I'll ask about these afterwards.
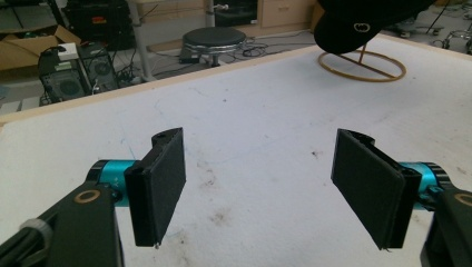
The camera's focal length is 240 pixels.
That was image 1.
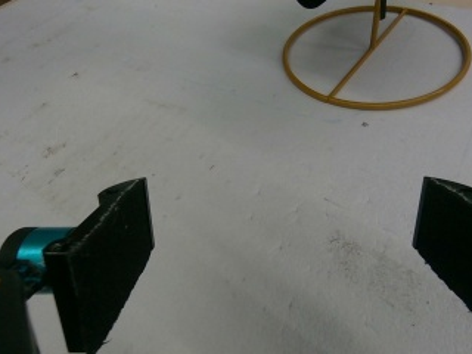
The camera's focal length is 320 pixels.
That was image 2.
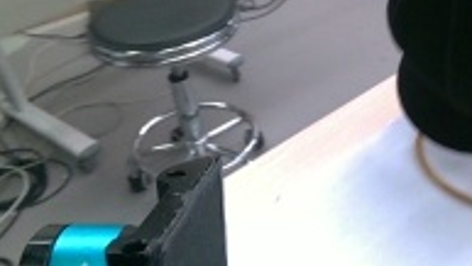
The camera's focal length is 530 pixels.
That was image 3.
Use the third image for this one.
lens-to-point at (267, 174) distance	46.2 cm
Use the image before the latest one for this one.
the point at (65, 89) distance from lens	33.9 cm
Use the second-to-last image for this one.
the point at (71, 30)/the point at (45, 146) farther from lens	the point at (71, 30)
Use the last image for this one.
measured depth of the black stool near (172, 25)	110.2 cm
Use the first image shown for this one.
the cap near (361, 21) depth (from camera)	36.0 cm
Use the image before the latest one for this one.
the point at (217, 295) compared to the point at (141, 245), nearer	the point at (141, 245)
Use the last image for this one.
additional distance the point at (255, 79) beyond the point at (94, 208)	40.8 cm
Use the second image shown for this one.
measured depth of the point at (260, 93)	27.6 cm
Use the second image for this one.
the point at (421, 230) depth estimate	9.5 cm
